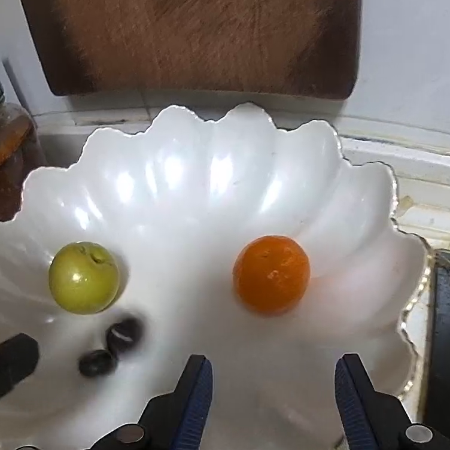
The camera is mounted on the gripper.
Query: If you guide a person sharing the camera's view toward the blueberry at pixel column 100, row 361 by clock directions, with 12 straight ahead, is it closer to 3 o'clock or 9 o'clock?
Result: 9 o'clock
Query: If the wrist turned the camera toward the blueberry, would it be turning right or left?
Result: Left
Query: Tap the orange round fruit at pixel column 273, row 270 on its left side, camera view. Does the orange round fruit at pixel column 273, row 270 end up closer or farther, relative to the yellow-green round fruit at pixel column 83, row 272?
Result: Farther
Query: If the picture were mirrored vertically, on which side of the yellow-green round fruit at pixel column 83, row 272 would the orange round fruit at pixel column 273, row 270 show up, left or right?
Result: Right
